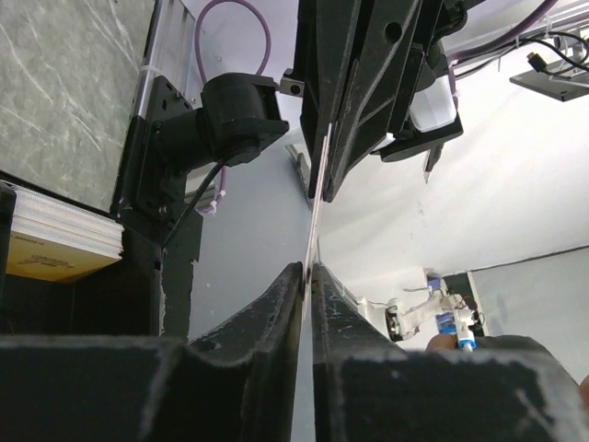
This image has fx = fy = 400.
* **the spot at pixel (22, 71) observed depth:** 0.34 m
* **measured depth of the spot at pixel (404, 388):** 0.03 m
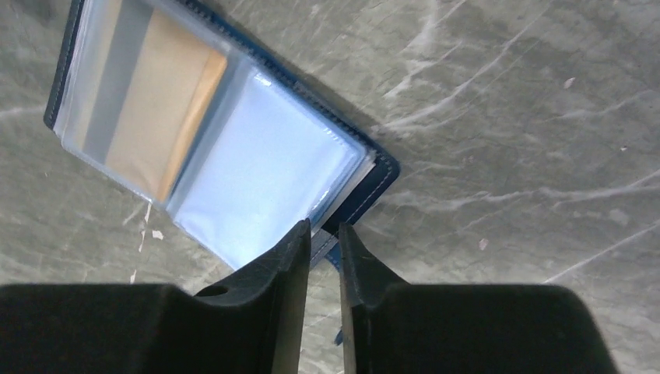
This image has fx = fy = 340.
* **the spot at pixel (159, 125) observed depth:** 0.16 m
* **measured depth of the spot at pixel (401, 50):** 0.13 m
